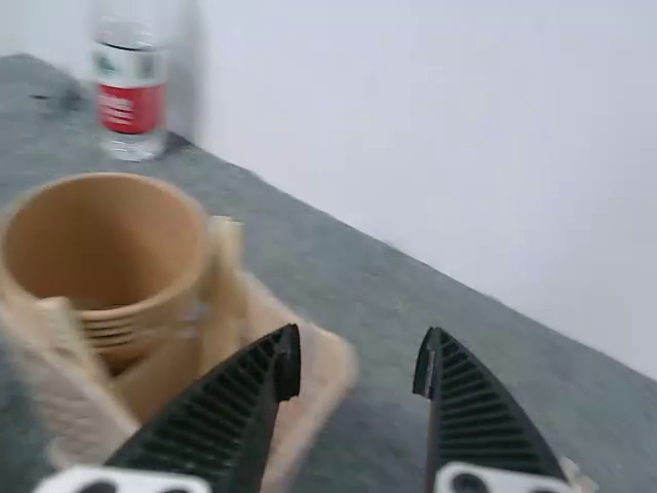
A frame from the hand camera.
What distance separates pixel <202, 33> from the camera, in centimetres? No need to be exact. 46 cm, roughly.
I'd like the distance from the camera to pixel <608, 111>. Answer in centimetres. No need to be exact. Close to 34 cm.
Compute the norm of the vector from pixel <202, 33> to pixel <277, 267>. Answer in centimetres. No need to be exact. 24 cm or so.
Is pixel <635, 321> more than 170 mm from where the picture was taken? yes
